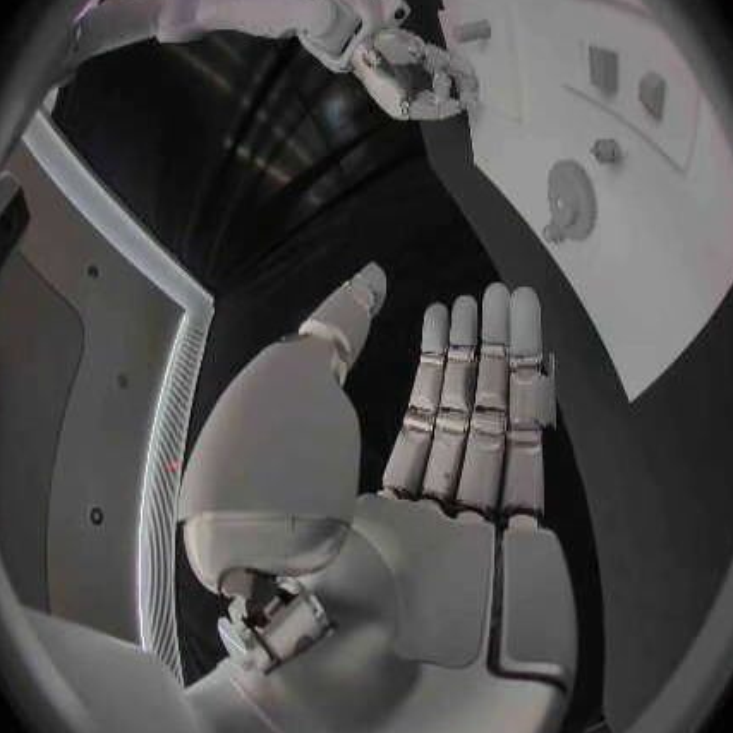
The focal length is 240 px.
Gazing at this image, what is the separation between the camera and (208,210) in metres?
1.184

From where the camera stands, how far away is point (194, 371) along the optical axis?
136.8cm

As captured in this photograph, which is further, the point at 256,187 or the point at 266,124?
the point at 256,187

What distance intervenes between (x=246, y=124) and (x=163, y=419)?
140.7 cm

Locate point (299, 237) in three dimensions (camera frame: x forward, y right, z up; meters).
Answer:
(1.192, -0.371, 0.568)

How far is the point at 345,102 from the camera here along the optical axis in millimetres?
734

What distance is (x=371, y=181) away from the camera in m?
0.972

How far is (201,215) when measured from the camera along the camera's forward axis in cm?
121.4

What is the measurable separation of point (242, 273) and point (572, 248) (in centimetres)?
178.3

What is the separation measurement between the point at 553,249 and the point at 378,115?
93.1 cm

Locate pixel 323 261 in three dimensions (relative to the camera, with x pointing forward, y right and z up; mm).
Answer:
(986, -190, 369)

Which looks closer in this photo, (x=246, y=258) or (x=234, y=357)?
(x=234, y=357)

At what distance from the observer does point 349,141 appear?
0.857m

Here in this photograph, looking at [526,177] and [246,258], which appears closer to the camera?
[526,177]

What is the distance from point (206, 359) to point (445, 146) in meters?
1.606

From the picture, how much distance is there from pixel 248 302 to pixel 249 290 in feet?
0.261

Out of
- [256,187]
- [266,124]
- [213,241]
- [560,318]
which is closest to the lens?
[560,318]

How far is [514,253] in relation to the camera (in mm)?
339

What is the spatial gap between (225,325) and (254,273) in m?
0.327

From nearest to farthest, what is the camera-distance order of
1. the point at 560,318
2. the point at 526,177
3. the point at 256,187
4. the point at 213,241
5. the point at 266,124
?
the point at 526,177, the point at 560,318, the point at 266,124, the point at 256,187, the point at 213,241

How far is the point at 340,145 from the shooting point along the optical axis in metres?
0.873

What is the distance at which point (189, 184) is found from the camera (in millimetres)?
1054

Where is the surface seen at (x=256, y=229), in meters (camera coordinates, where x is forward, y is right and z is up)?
(1.249, -0.672, 0.669)
